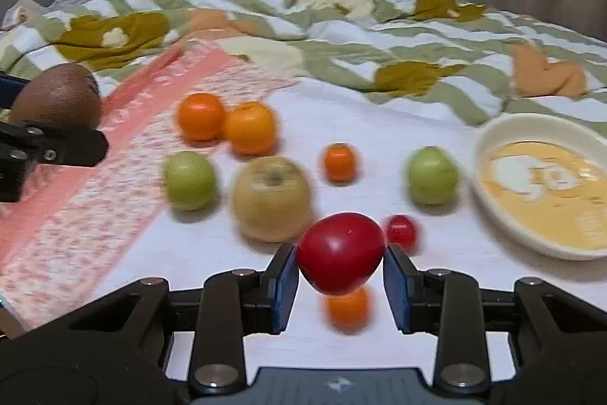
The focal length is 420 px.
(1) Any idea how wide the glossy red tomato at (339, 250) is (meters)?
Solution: 0.030 meters
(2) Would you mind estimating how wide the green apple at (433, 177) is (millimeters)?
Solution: 47 millimeters
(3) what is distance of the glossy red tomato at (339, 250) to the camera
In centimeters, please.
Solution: 13.4 centimeters
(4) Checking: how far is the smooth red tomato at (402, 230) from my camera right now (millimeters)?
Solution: 334 millimeters
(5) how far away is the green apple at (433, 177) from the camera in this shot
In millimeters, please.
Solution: 360 millimeters
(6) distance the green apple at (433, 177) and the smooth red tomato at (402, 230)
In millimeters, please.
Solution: 58 millimeters
